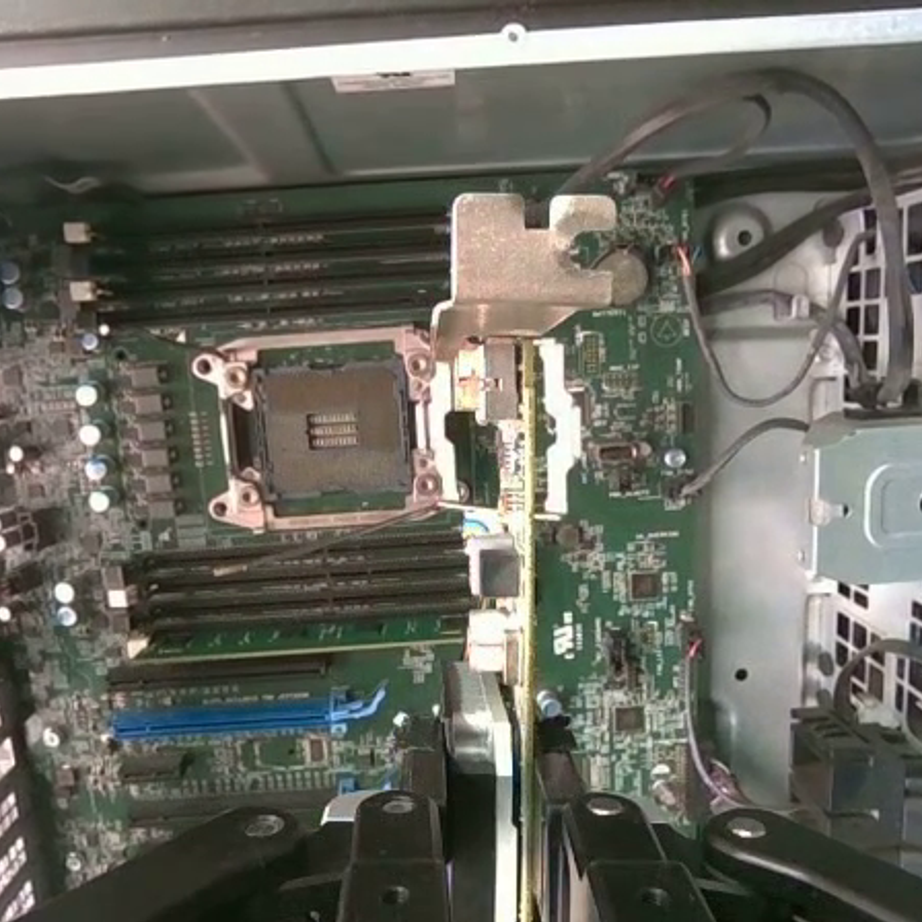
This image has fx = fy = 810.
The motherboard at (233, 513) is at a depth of 12.6 in.
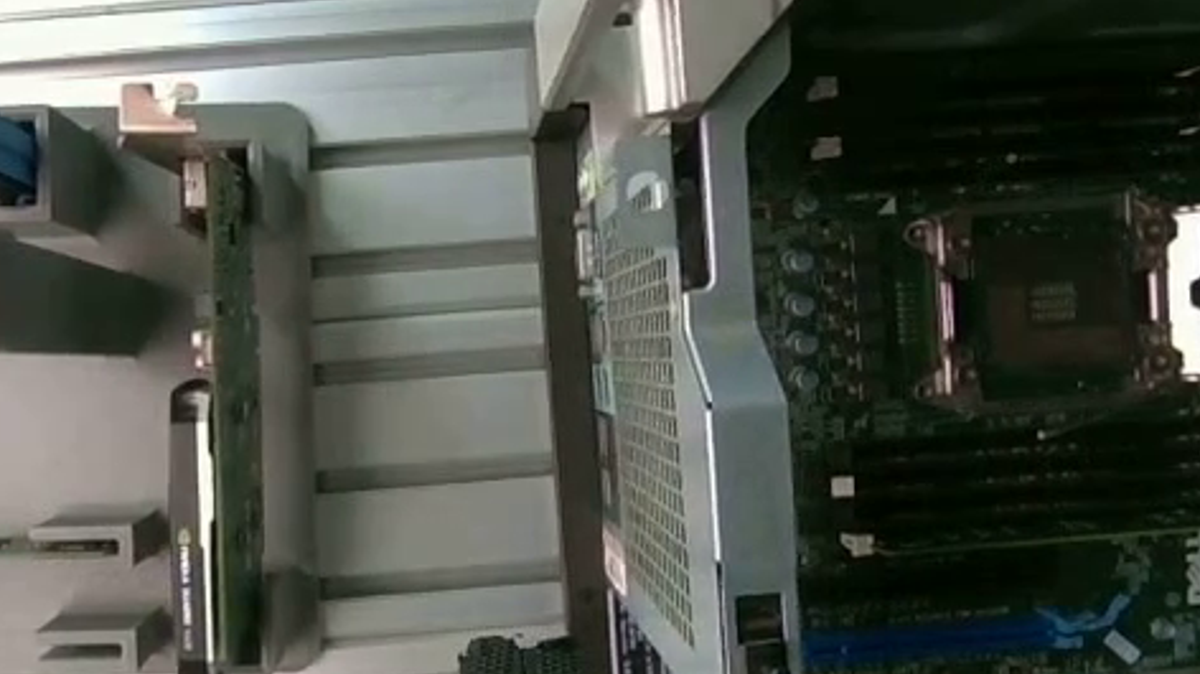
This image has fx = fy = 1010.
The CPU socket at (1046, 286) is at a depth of 13.9 in.
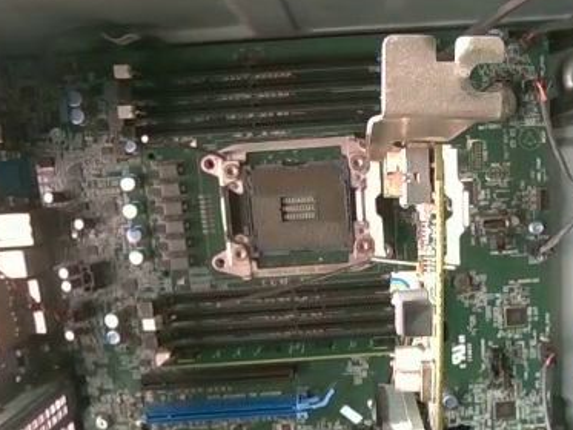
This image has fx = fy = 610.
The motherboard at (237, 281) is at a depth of 13.7 in.
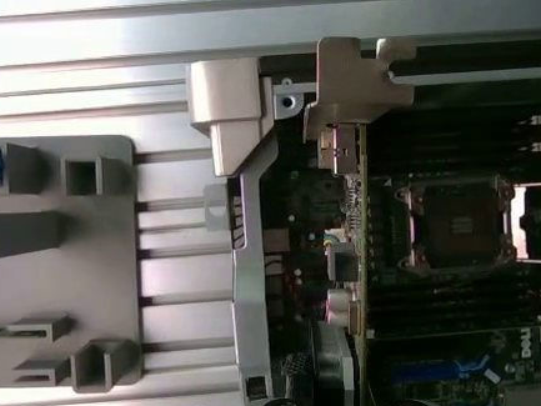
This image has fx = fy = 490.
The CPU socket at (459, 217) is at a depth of 15.5 in.
